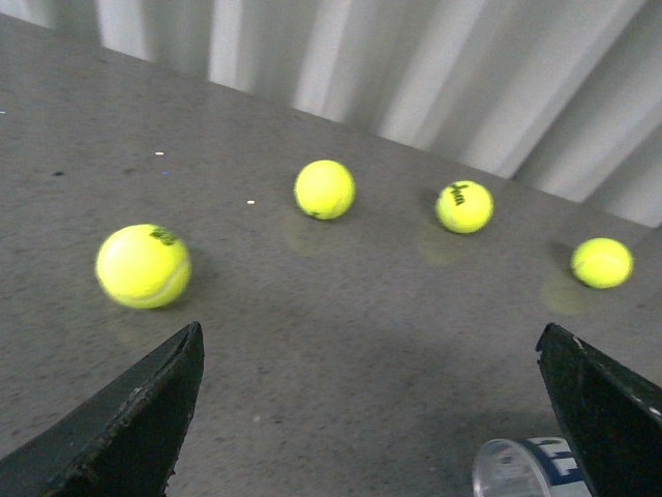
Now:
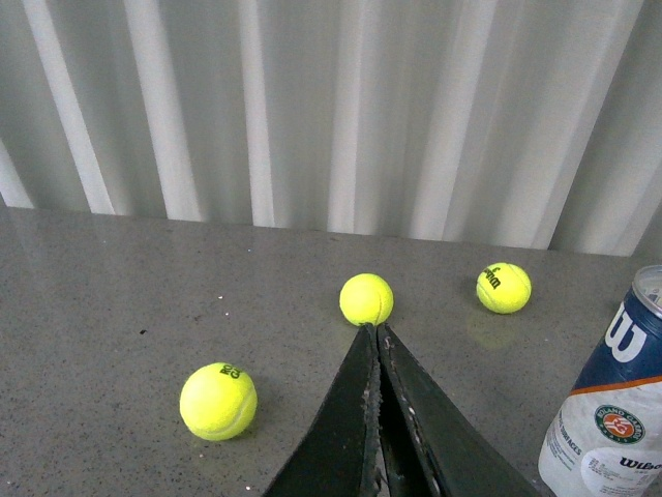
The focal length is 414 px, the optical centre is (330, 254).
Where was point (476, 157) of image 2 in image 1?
[472, 61]
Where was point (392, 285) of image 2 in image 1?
[355, 179]
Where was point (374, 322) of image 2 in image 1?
[328, 215]
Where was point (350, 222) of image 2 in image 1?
[319, 102]
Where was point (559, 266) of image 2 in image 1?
[516, 198]
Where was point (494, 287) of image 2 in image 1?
[457, 204]
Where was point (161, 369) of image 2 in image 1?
[79, 220]
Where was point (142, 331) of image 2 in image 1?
[58, 173]
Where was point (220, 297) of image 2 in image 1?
[160, 153]
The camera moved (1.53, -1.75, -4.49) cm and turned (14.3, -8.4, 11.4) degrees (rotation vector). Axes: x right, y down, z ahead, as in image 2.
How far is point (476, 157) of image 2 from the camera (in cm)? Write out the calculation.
Same point in image 1: (472, 61)
Lens distortion: small
Without the rotation = (472, 61) rotated by (-14.3, 8.4, -11.4) degrees = (497, 140)
Shift in x = 497 - 476 = 21 px
Pixels from centre = 497 - 330 = 167 px
Depth = (focal length · move right - pixels from centre · move ahead) / shift = (414 · 1.53 - 167 · (-4.49)) / 21 = (633.42 - (-749.83)) / 21 = 1383.25 / 21 = 65.9 cm
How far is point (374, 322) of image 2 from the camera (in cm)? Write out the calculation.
Same point in image 1: (328, 215)
Lens distortion: small
Without the rotation = (328, 215) rotated by (-14.3, 8.4, -11.4) degrees = (392, 314)
Shift in x = 392 - 374 = 18 px
Pixels from centre = 392 - 330 = 62 px
Depth = (focal length · move right - pixels from centre · move ahead) / shift = (414 · 1.53 - 62 · (-4.49)) / 18 = (633.42 - (-278.38)) / 18 = 911.8 / 18 = 50.7 cm
